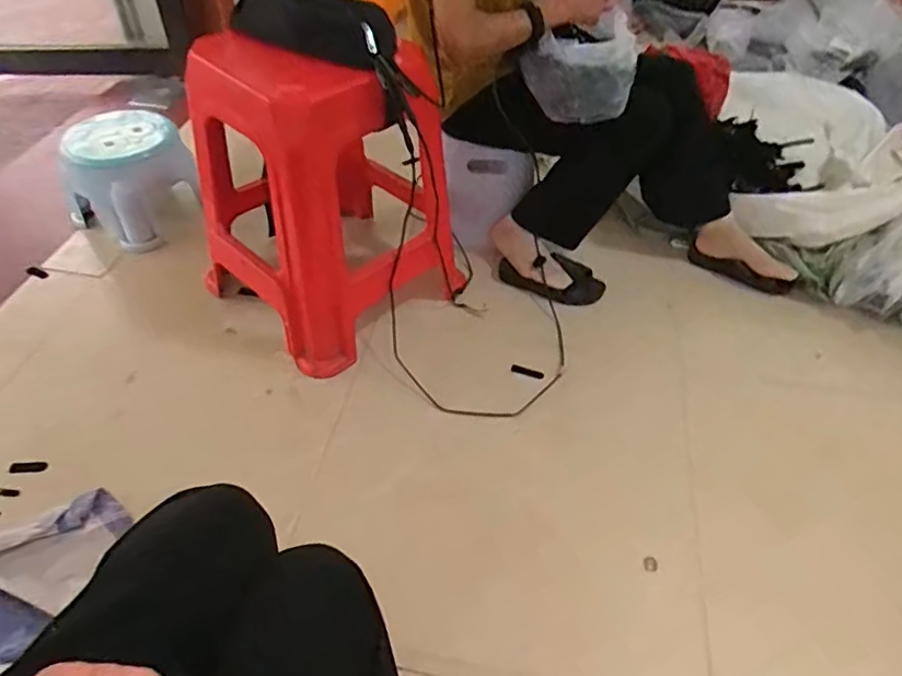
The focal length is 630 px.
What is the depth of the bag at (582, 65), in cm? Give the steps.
Endpoints: (528, 88), (638, 46)
Real size ≈ 21.9 cm
Apparent size = √((638 − 528)² + (88 − 46)²) = 118 px
Depth = focal length × real size / apparent size = 630 × 21.9 / 118 = 116.9 cm
